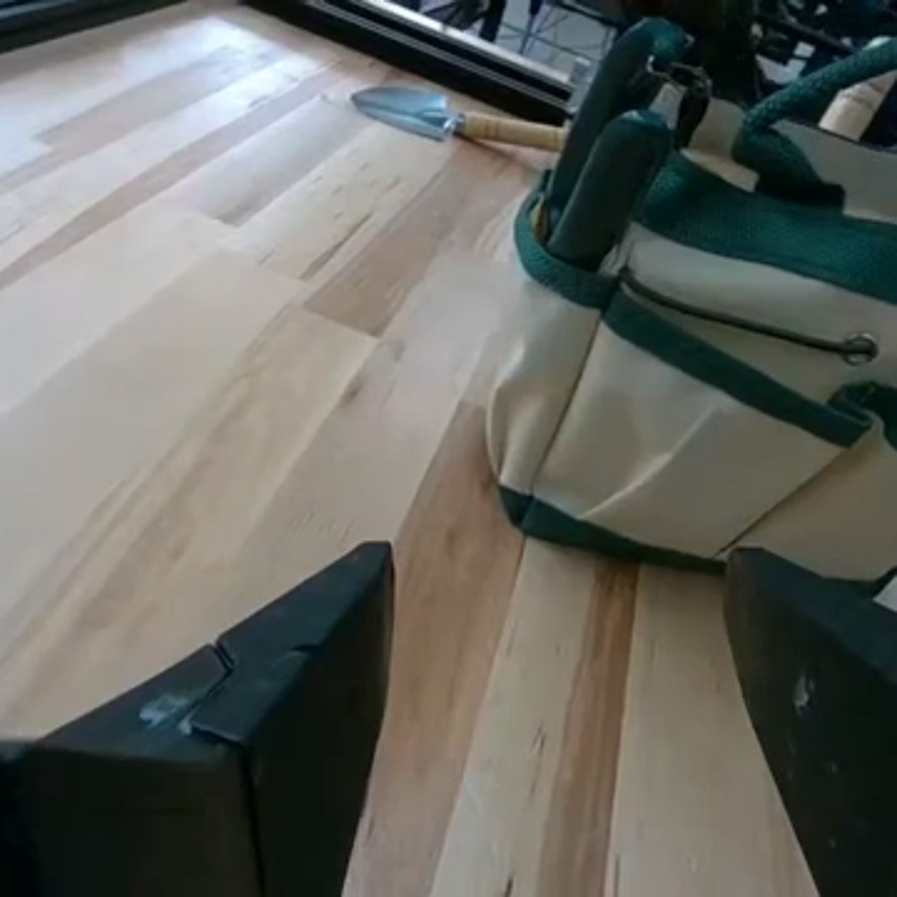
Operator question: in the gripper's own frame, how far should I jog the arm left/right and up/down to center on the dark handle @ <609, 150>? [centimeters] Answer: 2.1 cm to the right; 5.8 cm up
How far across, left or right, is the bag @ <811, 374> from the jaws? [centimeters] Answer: 8.3 cm to the right
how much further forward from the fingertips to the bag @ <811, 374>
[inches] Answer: 5.2 in
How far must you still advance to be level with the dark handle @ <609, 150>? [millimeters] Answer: 127 mm
